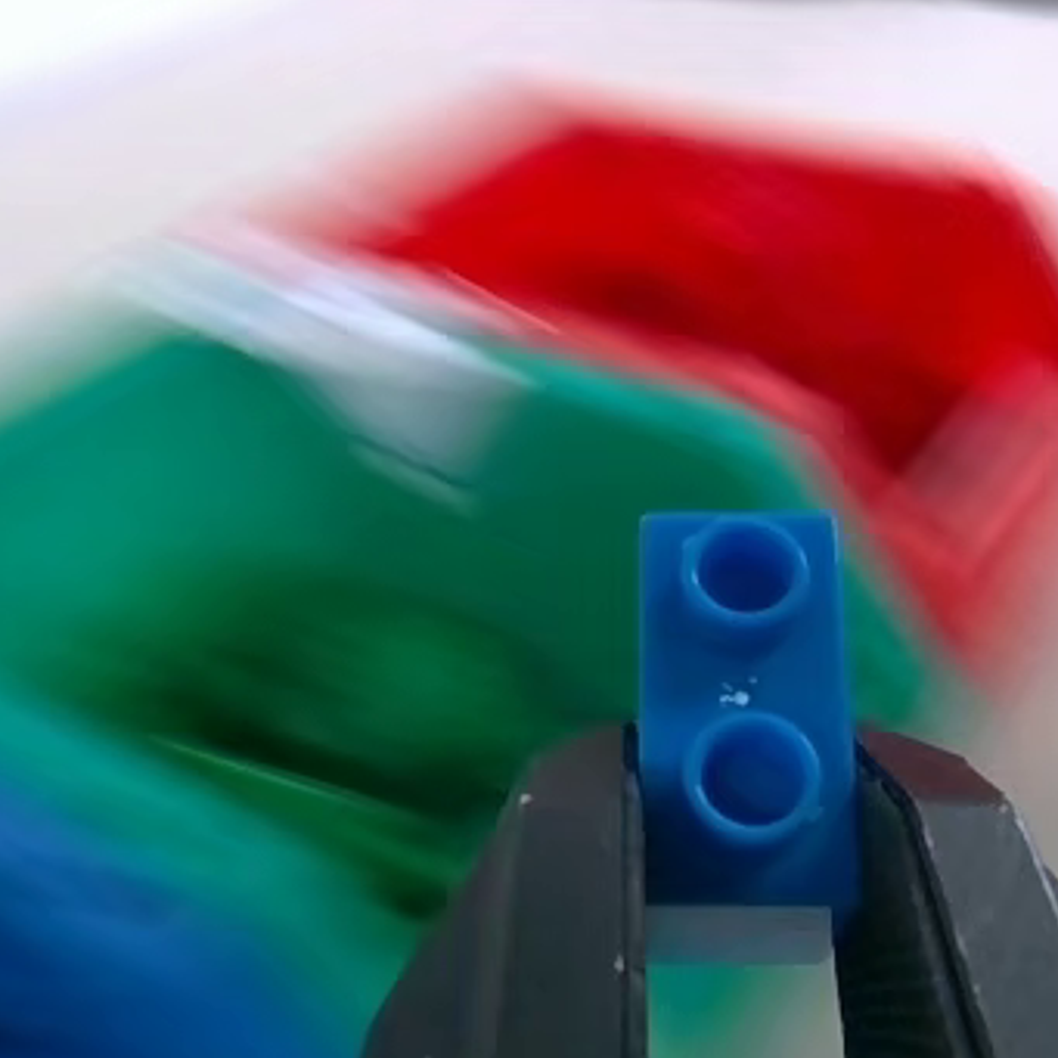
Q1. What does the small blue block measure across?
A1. Close to 0.6 inches.

